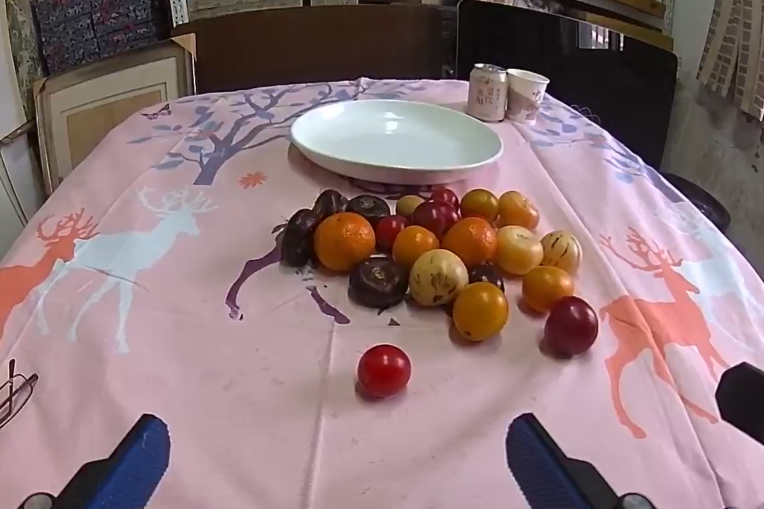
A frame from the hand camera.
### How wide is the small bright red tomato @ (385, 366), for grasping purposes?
0.030 metres

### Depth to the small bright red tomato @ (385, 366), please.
0.226 metres

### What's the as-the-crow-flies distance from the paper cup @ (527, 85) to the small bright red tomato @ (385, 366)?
0.564 metres

